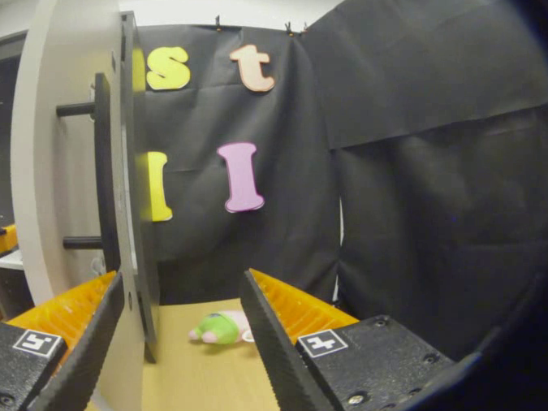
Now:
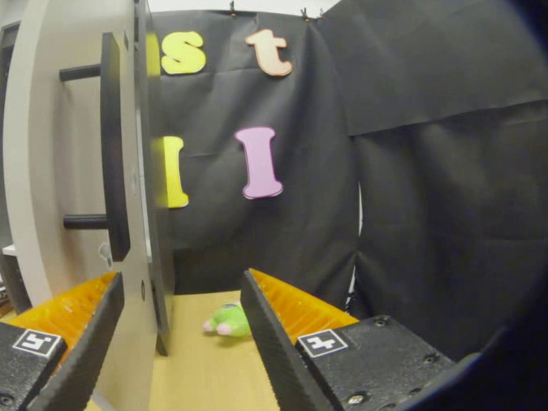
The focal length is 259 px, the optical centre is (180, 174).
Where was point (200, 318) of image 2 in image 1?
[185, 327]
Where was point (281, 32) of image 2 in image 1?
[264, 48]
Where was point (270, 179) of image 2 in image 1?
[252, 194]
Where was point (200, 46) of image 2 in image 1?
[184, 62]
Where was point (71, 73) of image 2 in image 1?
[67, 110]
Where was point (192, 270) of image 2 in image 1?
[175, 281]
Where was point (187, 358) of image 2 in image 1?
[175, 365]
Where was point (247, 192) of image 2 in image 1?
[229, 206]
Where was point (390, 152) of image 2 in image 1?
[370, 164]
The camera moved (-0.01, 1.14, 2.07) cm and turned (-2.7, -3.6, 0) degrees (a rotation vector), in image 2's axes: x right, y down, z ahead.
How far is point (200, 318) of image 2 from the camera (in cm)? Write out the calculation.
Same point in image 1: (185, 327)
Lens distortion: too large to triangulate
Estimated depth ≈ 59.5 cm
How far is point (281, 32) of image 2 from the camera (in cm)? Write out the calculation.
Same point in image 1: (264, 48)
Lens distortion: too large to triangulate
Estimated depth ≈ 86.1 cm
